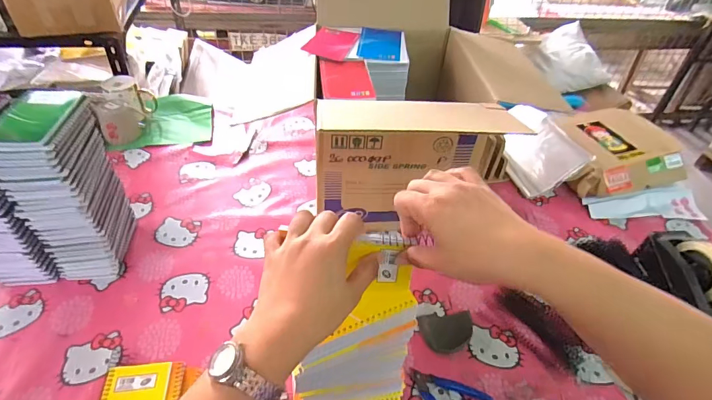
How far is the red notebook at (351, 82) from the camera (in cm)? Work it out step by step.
Edge pixels: (320, 83), (372, 83)
Physical size ≈ 8.7 cm
Apparent size = 372 - 320 = 52 px
Focal length ≈ 400 px
Distance = focal length * physical size / apparent size = 400 * 8.7 / 52 = 66.9 cm
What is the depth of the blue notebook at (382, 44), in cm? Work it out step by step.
Edge pixels: (357, 46), (401, 46)
Physical size ≈ 8.4 cm
Apparent size = 401 - 357 = 44 px
Distance = focal length * physical size / apparent size = 400 * 8.4 / 44 = 76.4 cm
